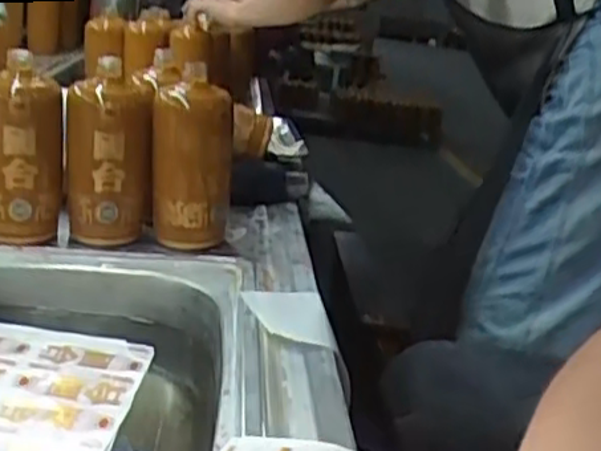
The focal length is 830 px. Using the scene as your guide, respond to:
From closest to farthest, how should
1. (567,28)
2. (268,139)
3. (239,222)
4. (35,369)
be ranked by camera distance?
(35,369), (239,222), (268,139), (567,28)

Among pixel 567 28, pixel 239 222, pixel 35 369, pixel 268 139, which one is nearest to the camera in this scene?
pixel 35 369

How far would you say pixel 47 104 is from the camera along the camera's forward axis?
0.76 metres

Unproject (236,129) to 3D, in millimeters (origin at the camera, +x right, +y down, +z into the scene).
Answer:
(-83, -125, 1069)

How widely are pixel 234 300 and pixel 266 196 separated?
0.36m

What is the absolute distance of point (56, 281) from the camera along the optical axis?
2.599ft

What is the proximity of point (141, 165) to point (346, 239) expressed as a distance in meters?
2.02

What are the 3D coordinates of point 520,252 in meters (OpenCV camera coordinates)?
(0.385, 0.048, 1.452)

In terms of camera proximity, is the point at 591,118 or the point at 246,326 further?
the point at 591,118

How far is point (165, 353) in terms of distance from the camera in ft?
2.51

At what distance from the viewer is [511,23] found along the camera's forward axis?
146.2cm

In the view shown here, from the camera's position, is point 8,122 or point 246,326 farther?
point 8,122

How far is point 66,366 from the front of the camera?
692 mm

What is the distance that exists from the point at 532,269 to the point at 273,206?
58.3 centimetres

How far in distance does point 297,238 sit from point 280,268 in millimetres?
104

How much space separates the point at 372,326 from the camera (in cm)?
171.9

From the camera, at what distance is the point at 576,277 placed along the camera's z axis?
1.39 m

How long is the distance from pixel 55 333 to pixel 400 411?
49.6cm

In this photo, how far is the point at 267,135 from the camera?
1.27 metres

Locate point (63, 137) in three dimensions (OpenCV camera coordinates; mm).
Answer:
(-227, -84, 784)

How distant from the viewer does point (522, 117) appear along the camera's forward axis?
160.4cm

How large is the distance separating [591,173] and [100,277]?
868 millimetres

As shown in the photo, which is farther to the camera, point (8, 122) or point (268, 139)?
point (268, 139)
